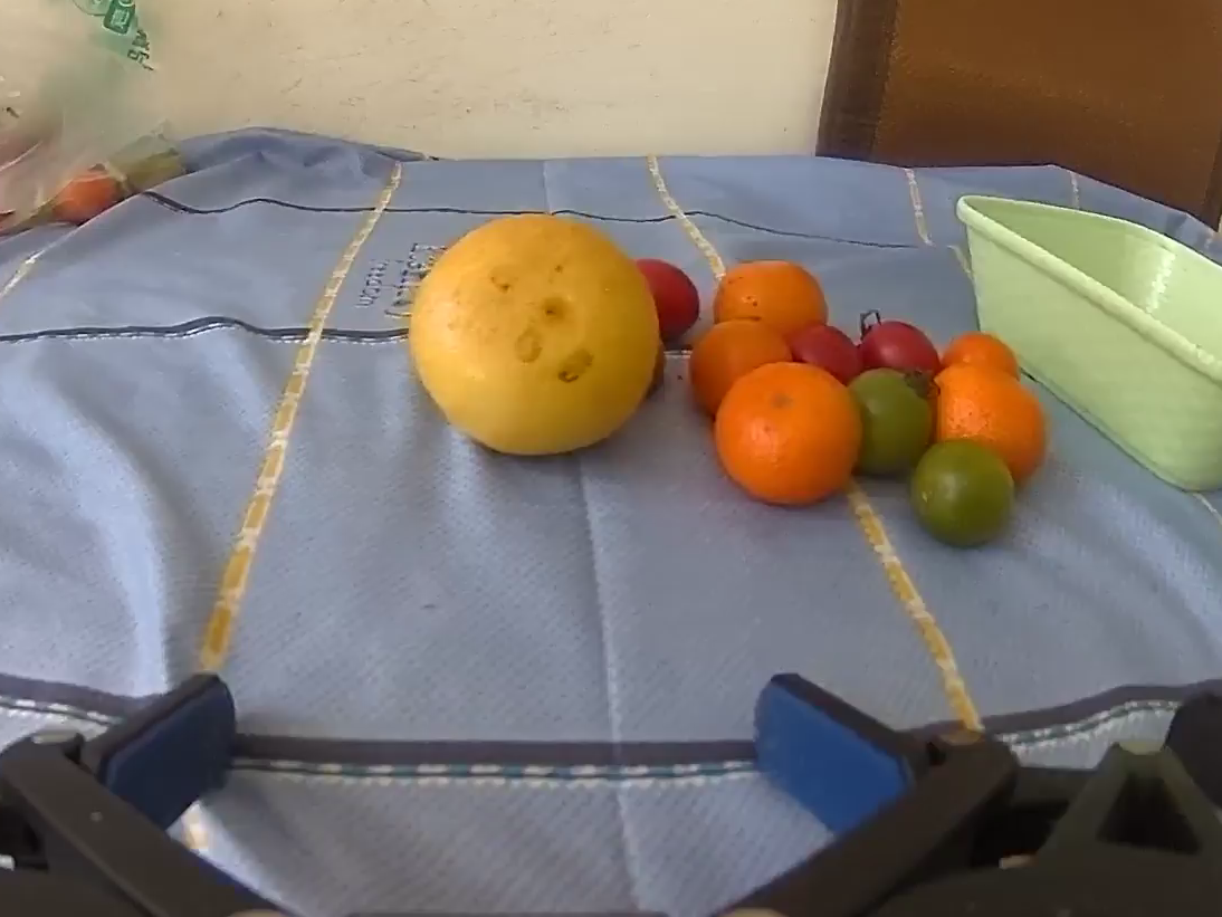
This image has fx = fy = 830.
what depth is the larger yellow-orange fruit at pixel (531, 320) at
roughly 19.5 centimetres
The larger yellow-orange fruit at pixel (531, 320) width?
roughly 6.1 centimetres
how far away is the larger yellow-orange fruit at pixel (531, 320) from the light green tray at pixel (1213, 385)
roughly 21.2 centimetres
